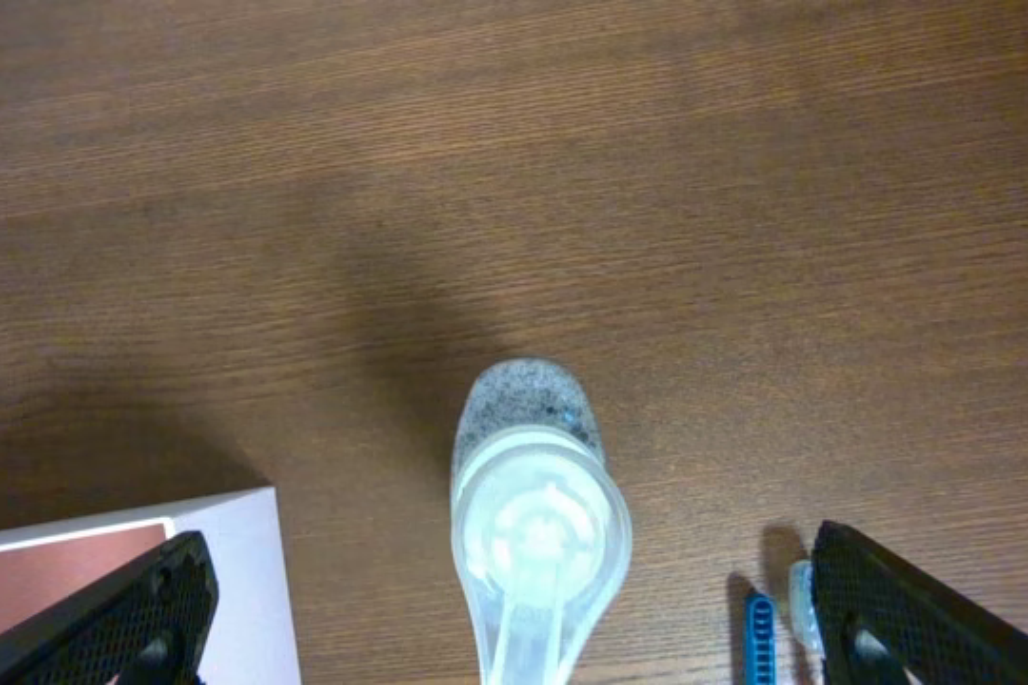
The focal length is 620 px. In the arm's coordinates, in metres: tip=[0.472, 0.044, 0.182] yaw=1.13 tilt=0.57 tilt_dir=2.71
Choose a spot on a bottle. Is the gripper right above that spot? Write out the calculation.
Bottle: pixel (539, 505)
Where the gripper would land: (491, 522)
Gap right in the picture ≈ 0.010 m
Gap up in the picture ≈ 0.004 m
Picture right, in the arm's axes = (cos(yaw), sin(yaw)) = (cos(1.13), sin(1.13)) = (0.427, 0.904)
Picture up, in the arm's axes = (-sin(yaw), cos(yaw)) = (-0.904, 0.427)
Move = gap right × picture right + gap up × picture up = 0.010 × (0.427, 0.904) + 0.004 × (-0.904, 0.427) = (0.001, 0.011) m
Target = tip + move = (0.472, 0.044) + (0.001, 0.011) = (0.473, 0.055) m
Length of the move = √(0.001² + 0.011²) = 0.011 m
Lined up (within 0.02 m)? 0.011 < 0.02, so yes
